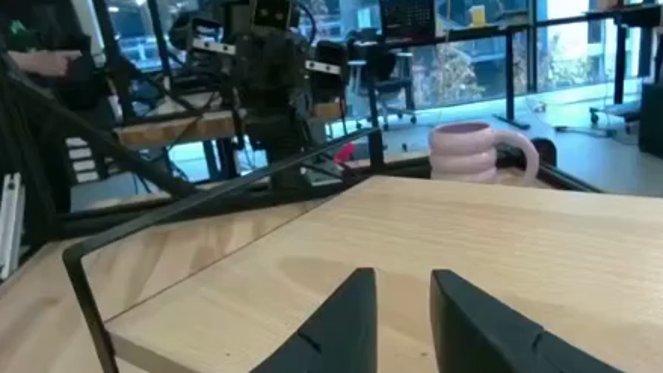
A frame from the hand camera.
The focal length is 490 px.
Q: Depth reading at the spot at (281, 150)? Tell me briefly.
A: The camera is separated from the spot at (281, 150) by 71.2 centimetres.
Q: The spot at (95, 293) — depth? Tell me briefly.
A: The estimated depth of the spot at (95, 293) from the camera is 55.8 centimetres.
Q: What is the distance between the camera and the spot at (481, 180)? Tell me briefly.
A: The camera is separated from the spot at (481, 180) by 60.8 centimetres.
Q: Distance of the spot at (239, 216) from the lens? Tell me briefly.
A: The spot at (239, 216) sits 73.9 centimetres from the camera.
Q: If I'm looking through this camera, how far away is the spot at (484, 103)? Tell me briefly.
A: The distance between the lens and the spot at (484, 103) is 498.6 centimetres.
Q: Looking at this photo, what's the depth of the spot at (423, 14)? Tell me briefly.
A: The spot at (423, 14) sits 432.0 centimetres from the camera.
